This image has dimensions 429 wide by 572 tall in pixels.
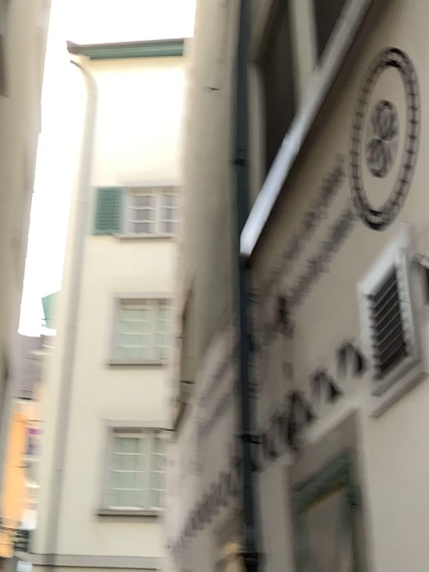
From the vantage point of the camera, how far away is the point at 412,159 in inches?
121

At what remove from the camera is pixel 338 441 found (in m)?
3.76

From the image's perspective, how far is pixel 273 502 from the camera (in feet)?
15.8

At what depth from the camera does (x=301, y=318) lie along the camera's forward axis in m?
4.45

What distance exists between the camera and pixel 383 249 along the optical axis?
3246 millimetres

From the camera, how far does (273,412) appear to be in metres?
5.01

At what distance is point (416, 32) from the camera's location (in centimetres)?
308

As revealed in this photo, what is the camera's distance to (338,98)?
3.85 m

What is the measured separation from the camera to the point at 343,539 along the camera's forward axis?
12.0 ft
